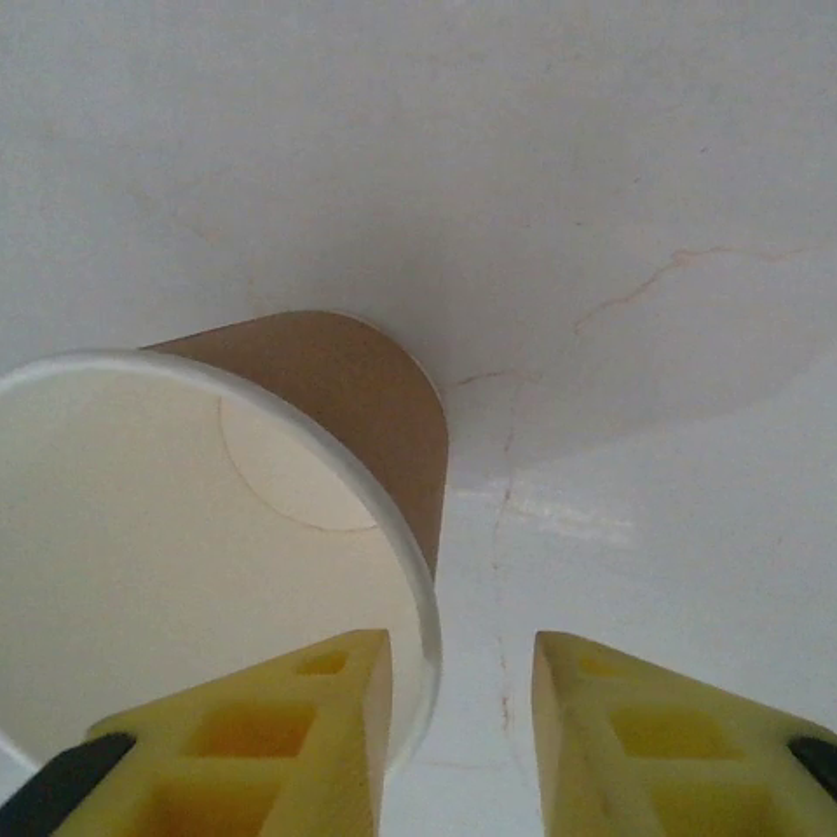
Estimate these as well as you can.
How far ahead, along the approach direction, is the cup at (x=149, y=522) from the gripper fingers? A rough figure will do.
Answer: approximately 2 inches
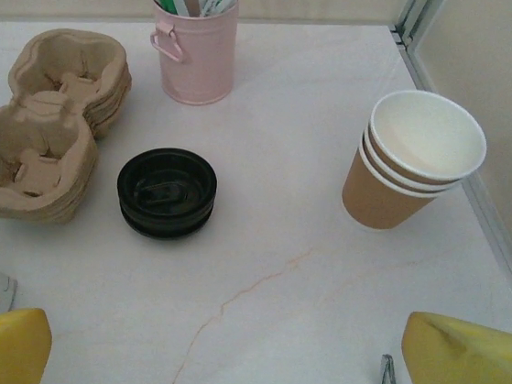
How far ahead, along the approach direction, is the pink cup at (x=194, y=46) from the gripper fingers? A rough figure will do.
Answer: approximately 13 inches
